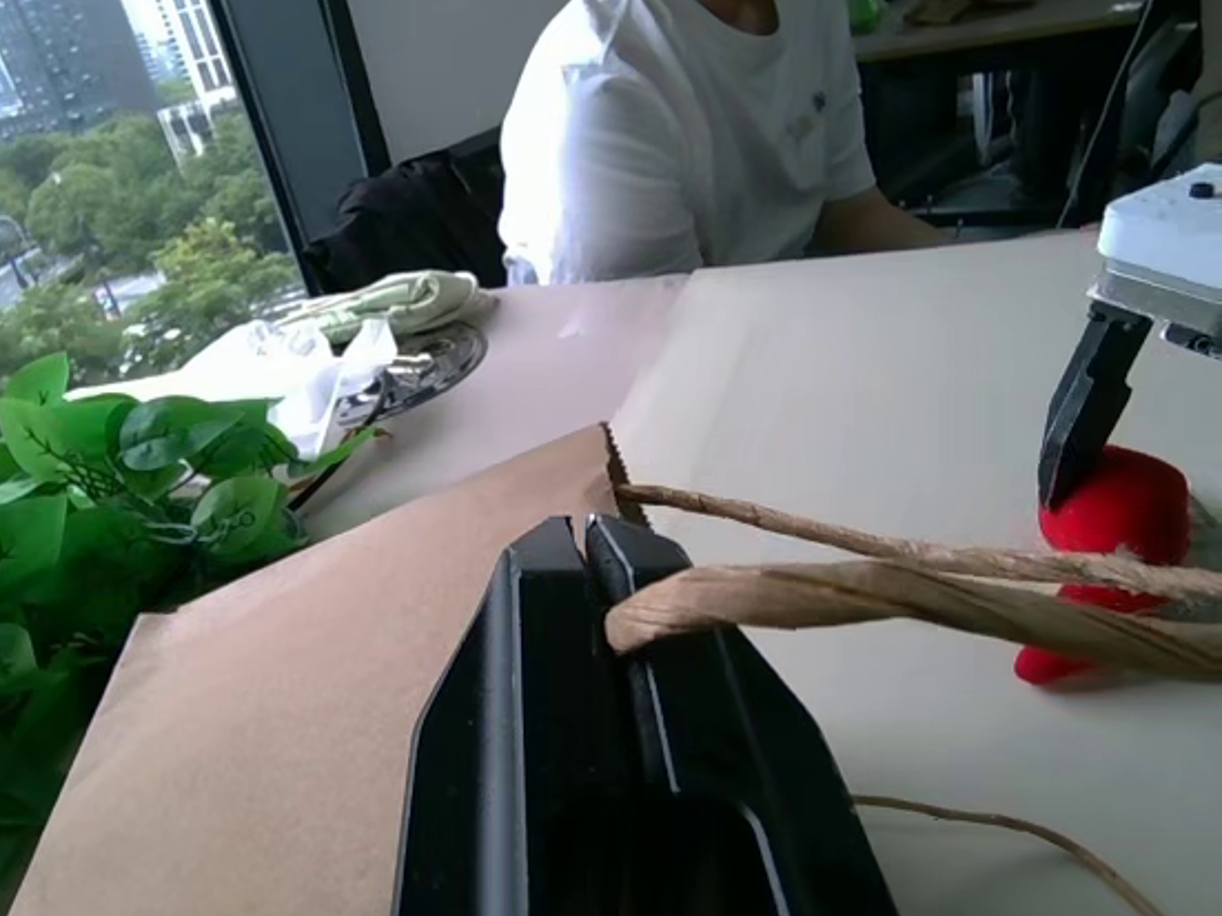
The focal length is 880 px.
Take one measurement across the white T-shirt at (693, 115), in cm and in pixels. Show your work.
Physical size ≈ 36.8 cm
Endpoints: (504, 132), (858, 101)
Size in pixels = √((858 - 504)² + (132 - 101)²) = 355 px
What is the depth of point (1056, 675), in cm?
25.9
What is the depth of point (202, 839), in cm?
15.2
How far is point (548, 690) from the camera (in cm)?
6.5
